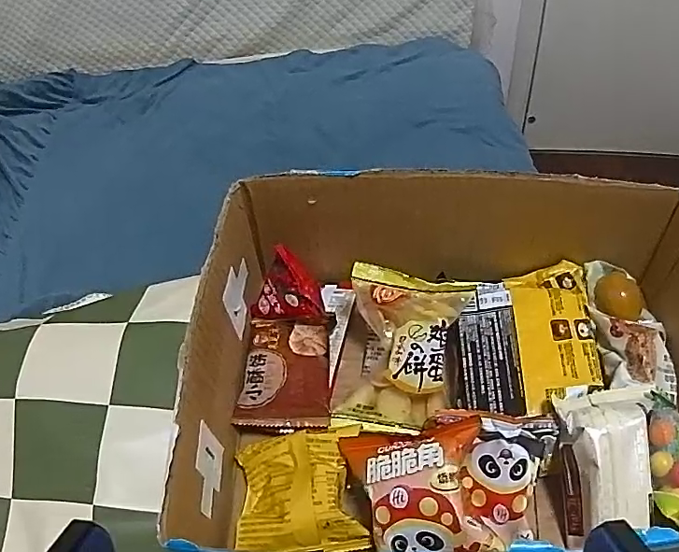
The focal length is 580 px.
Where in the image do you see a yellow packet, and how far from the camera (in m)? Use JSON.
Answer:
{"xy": [296, 494], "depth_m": 0.304}

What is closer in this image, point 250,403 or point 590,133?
point 250,403

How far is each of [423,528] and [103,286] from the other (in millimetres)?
826

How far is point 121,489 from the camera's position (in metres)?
0.330

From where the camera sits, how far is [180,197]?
1085mm

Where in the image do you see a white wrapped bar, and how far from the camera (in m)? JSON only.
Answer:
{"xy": [609, 461], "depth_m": 0.288}

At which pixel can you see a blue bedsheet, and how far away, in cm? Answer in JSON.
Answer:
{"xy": [203, 134], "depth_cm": 121.8}

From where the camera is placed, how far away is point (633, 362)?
1.113ft

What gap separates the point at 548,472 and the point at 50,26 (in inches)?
64.25

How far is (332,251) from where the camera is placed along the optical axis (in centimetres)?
41.9

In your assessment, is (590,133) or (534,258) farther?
(590,133)

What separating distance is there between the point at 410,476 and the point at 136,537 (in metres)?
0.178

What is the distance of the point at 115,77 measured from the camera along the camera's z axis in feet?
4.613

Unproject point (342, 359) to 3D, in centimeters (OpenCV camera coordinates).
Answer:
(0.2, 5.8, 39.8)

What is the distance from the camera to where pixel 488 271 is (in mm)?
423

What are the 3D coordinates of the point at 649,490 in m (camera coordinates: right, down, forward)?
(0.182, 0.120, 0.279)

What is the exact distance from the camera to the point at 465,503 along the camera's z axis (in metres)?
0.275

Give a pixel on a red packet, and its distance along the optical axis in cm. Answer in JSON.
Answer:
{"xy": [282, 377], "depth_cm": 36.2}

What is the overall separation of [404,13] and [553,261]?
4.152 feet

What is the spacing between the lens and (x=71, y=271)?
0.973 metres

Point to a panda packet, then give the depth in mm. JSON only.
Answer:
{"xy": [436, 489], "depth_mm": 271}
